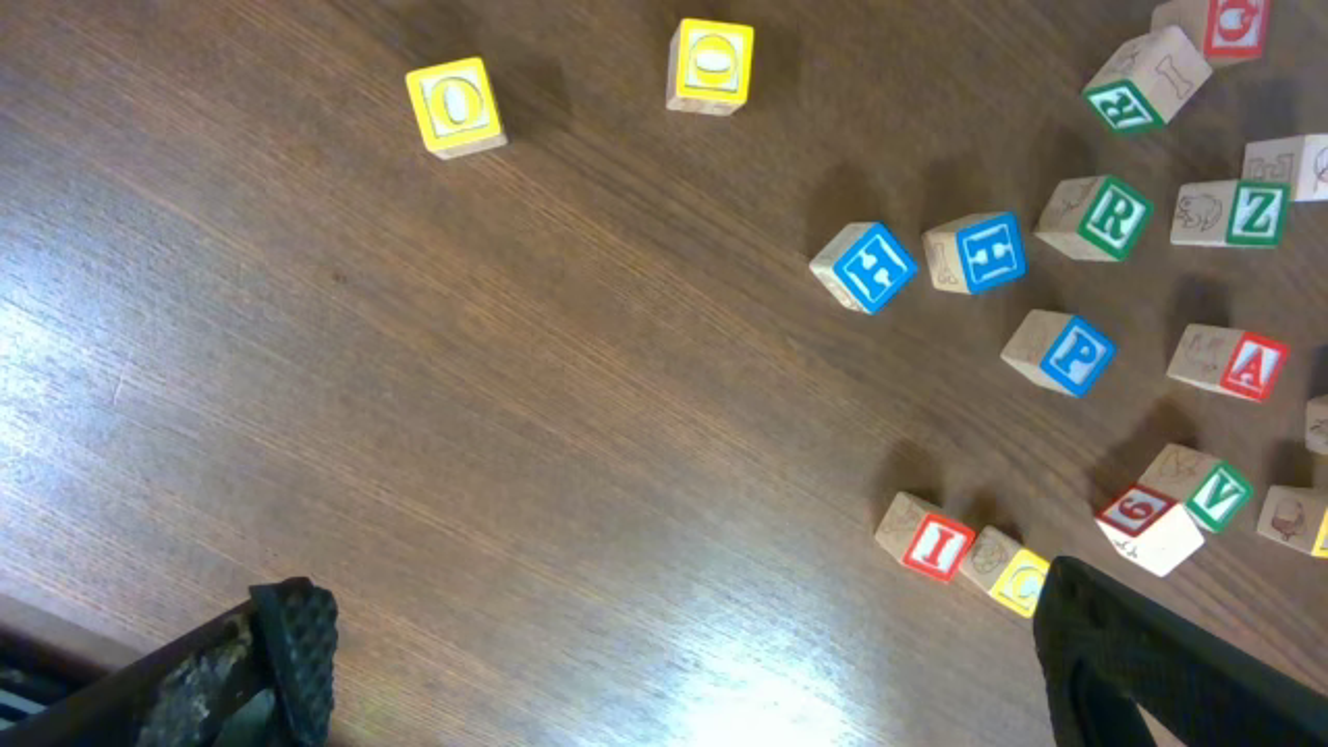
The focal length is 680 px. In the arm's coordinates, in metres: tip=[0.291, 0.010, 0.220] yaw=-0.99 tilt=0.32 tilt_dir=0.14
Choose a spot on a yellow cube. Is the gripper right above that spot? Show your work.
Yellow cube: pixel (453, 102)
Where the gripper would land: (596, 364)
Gap right in the picture ≈ -0.056 m
Gap up in the picture ≈ 0.110 m
Picture right, in the arm's axes = (cos(yaw), sin(yaw)) = (cos(-0.99), sin(-0.99)) = (0.549, -0.836)
Picture up, in the arm's axes = (-sin(yaw), cos(yaw)) = (0.836, 0.549)
Move = gap right × picture right + gap up × picture up = -0.056 × (0.549, -0.836) + 0.110 × (0.836, 0.549) = (0.061, 0.107) m
Goal = tip + move = (0.291, 0.010) + (0.061, 0.107) = (0.352, 0.117) m
Distance to move = √(0.061² + 0.107²) = 0.123 m
Lined up (within 0.02 m)? 0.123 ≥ 0.02, so no
